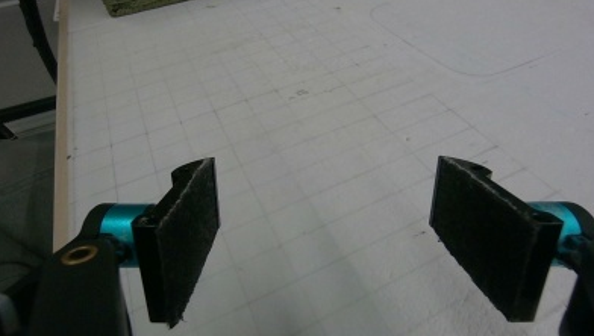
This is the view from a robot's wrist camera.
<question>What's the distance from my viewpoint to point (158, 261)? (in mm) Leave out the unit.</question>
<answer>68</answer>
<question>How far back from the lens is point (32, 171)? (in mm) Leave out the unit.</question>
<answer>303</answer>
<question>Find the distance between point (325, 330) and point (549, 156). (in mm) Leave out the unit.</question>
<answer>163</answer>
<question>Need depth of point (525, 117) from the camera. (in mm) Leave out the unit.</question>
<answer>215</answer>
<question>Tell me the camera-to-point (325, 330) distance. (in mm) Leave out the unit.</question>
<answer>136</answer>
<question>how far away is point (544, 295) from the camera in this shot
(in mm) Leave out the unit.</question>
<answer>141</answer>
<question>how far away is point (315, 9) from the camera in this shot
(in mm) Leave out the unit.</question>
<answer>337</answer>
